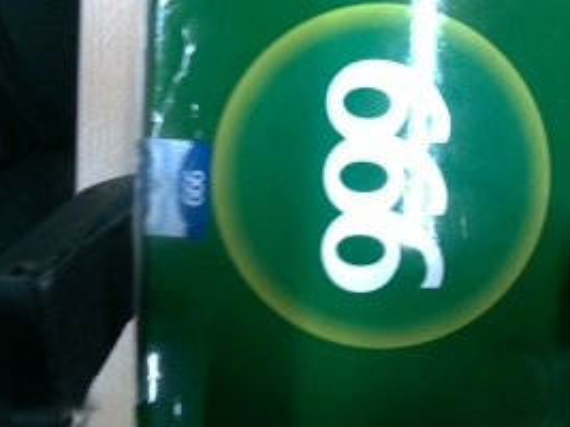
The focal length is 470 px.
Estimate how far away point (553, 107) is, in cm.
7.7
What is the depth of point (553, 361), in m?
0.08
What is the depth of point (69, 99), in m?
0.28
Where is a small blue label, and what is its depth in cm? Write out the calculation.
Pixel: (176, 163)
Edges: (176, 139), (176, 235)
Apparent size = 235 - 139 = 96 px
Actual size ≈ 1.5 cm
Distance = focal length · actual size / apparent size = 470 · 1.5 / 96 = 7.3 cm
